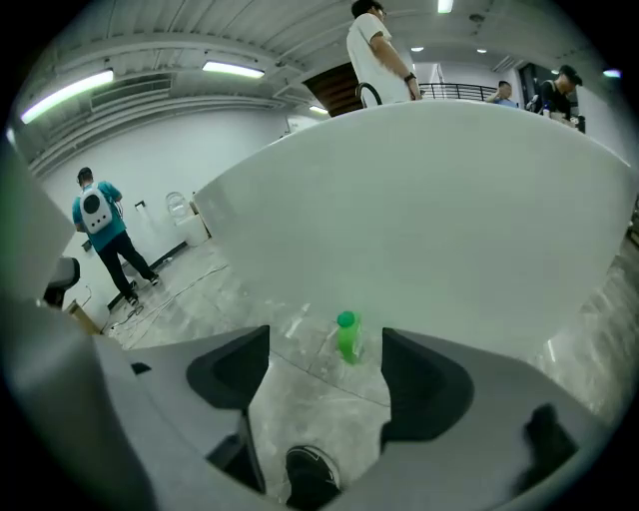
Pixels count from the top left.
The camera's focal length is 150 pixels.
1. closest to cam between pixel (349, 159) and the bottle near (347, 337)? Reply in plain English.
In the comparison between pixel (349, 159) and the bottle near (347, 337), the closer to the camera is pixel (349, 159).
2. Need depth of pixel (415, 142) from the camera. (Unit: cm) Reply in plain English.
In camera coordinates, pixel (415, 142) has a depth of 14.6 cm.
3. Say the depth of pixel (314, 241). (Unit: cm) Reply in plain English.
The depth of pixel (314, 241) is 33.4 cm.
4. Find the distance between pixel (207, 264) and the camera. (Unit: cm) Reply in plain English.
From the lens, pixel (207, 264) is about 126.2 cm away.
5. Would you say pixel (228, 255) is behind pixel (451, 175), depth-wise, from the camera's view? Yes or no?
Yes
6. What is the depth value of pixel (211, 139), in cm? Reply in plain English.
Looking through the camera, pixel (211, 139) is about 223.7 cm away.
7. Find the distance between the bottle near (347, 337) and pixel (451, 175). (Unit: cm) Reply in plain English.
The real-world distance between the bottle near (347, 337) and pixel (451, 175) is approximately 34.8 cm.
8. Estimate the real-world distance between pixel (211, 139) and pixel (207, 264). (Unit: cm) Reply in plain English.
The distance from pixel (211, 139) to pixel (207, 264) is 296.0 cm.
